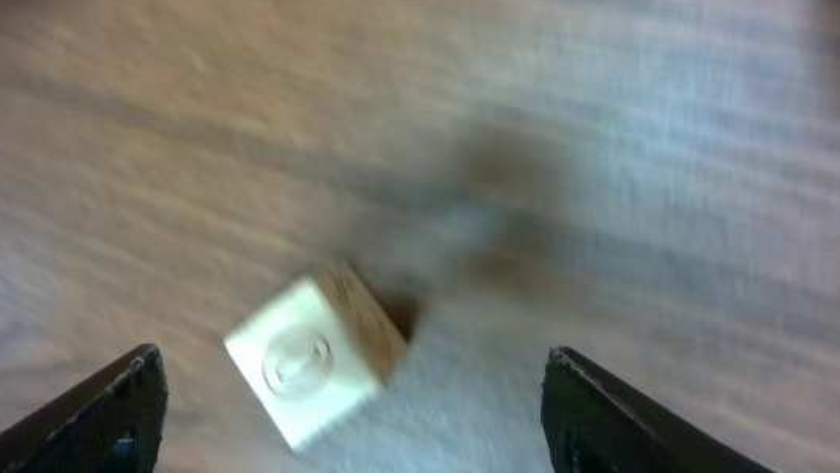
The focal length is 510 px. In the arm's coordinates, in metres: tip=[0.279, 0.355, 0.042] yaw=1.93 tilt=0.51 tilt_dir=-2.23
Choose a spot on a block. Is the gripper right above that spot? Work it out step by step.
Block: pixel (315, 349)
Spot straight below the gripper: (402, 312)
Error right in the picture ≈ -0.015 m
Error up in the picture ≈ -0.003 m
Picture right, in the arm's axes = (cos(yaw), sin(yaw)) = (cos(1.93), sin(1.93)) = (-0.352, 0.936)
Picture up, in the arm's axes = (-sin(yaw), cos(yaw)) = (-0.936, -0.352)
Move = error right × picture right + error up × picture up = -0.015 × (-0.352, 0.936) + (-0.003) × (-0.936, -0.352) = (0.008, -0.013) m
Goal = tip + move = (0.279, 0.355) + (0.008, -0.013) = (0.287, 0.342) m
Length of the move = √(0.008² + (-0.013)²) = 0.015 m
Lined up (within 0.02 m)? 0.015 < 0.02, so yes
